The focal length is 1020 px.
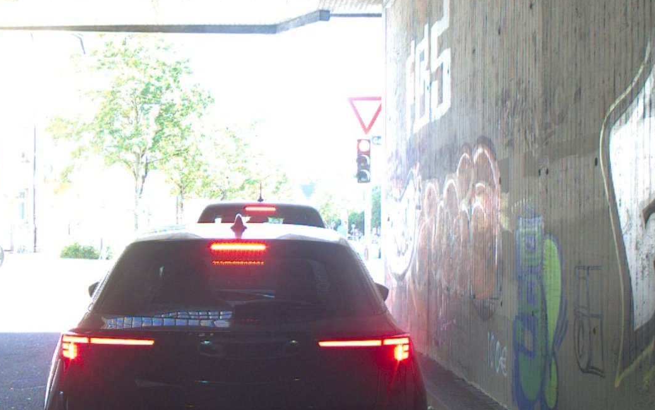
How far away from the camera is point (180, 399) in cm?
419

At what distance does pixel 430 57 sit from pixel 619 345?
258 inches

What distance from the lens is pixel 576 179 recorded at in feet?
22.7

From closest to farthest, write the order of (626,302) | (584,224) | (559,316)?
1. (626,302)
2. (584,224)
3. (559,316)

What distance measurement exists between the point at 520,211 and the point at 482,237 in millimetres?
1354

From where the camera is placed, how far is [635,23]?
19.2ft

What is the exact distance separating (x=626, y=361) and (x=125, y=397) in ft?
10.0

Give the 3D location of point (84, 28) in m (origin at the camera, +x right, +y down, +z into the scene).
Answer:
(-4.18, -2.89, 17.38)

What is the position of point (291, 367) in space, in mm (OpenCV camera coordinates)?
(-151, 651, 4251)

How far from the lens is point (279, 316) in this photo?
439 centimetres

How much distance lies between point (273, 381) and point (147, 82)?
172 feet

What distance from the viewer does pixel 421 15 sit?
1280 cm

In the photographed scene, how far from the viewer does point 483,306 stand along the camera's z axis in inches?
376

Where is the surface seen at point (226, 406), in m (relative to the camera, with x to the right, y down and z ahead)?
(-0.42, 0.81, 4.26)

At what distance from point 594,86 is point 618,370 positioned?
1.72 m

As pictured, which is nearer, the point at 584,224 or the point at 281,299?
the point at 281,299

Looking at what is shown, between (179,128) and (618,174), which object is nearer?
(618,174)

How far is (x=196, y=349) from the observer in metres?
4.20

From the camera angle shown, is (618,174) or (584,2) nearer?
(618,174)

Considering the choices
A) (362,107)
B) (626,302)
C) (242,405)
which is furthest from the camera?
(362,107)

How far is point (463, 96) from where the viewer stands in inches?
409

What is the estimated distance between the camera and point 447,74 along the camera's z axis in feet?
36.5

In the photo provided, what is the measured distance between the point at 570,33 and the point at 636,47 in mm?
1230
